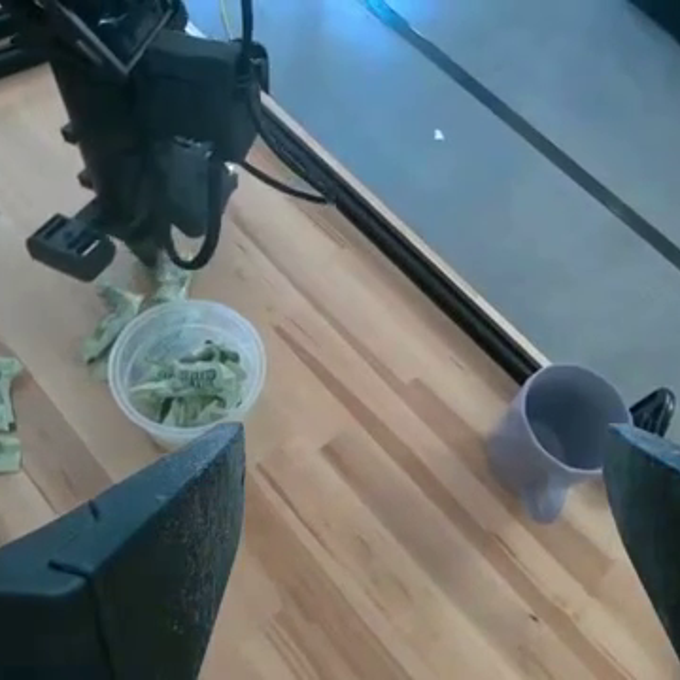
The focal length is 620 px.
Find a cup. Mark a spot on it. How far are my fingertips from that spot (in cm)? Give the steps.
Where the fingertips would meet: pixel (437, 446), depth ≈ 10.9 cm
Cup: pixel (558, 424), depth ≈ 50.7 cm
Forward = object depth − fingertip depth = 50.7 − 10.9 = 39.8 cm
Right of the fingertips ≈ 13.9 cm
Down from the fingertips ≈ 4.9 cm
Total distance = √(forward² + right² + down²) = √(39.8² + 13.9² + 4.9²) = 42.4 cm
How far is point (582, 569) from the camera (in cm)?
50.1
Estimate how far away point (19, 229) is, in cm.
55.1
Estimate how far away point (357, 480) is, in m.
0.501
